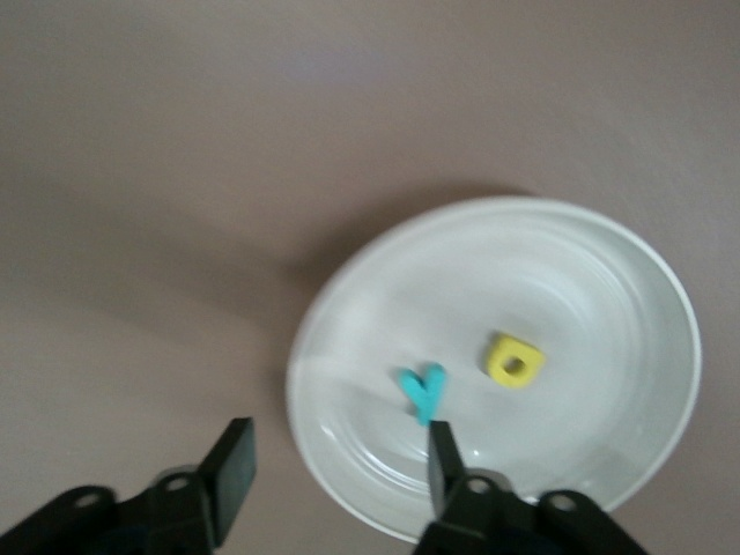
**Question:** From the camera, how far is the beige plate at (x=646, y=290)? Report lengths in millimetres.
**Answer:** 206 mm

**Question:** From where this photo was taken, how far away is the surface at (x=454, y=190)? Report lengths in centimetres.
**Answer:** 20.6 cm

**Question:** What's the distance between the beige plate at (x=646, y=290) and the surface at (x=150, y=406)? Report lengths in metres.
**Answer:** 0.259 m

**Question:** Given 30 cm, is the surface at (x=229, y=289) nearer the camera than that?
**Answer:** yes

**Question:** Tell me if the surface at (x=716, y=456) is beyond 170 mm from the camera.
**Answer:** yes

